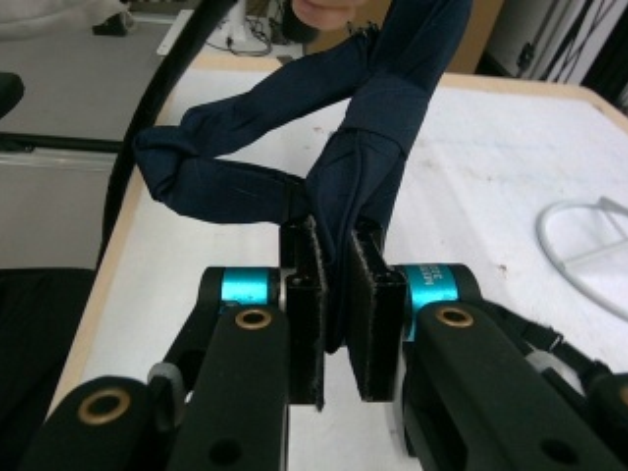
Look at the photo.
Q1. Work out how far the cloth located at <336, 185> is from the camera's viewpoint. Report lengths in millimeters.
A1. Approx. 104 millimeters.

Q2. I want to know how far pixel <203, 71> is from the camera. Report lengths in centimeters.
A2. Approx. 47.8 centimeters.

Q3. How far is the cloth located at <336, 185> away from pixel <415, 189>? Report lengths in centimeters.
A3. Approx. 27.2 centimeters.

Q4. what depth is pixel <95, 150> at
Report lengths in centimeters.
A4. Approx. 130.1 centimeters.

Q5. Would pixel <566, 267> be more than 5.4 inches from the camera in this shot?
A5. Yes.

